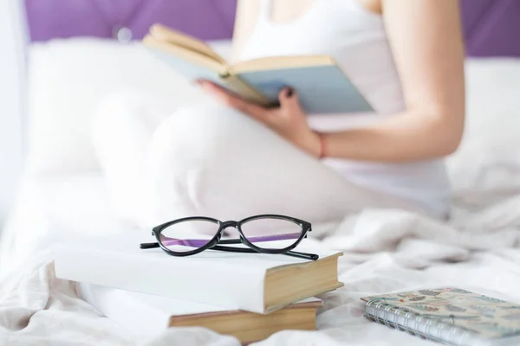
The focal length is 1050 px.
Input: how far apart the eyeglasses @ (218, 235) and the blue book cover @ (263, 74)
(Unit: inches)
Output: 12.4 inches.
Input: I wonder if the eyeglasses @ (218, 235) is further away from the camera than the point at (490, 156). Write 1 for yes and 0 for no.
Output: 0
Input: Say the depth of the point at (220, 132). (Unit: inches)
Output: 45.5 inches.
